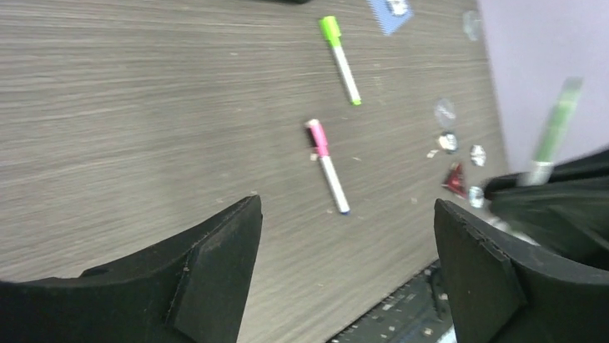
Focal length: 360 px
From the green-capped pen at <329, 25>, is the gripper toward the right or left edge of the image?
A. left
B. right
B.
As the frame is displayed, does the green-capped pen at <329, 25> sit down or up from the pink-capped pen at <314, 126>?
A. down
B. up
B.
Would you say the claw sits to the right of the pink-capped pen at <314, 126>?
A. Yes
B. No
A.
